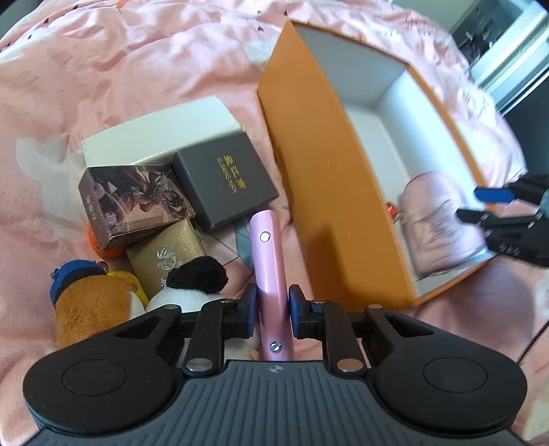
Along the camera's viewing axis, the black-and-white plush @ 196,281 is 14 cm out.
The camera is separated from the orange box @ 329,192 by 19 cm.
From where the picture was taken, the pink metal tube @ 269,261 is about 14 cm away.
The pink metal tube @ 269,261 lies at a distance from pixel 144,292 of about 10 cm.
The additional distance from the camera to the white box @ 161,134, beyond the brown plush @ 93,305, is 10 cm.
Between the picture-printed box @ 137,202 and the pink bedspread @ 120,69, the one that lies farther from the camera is the pink bedspread.
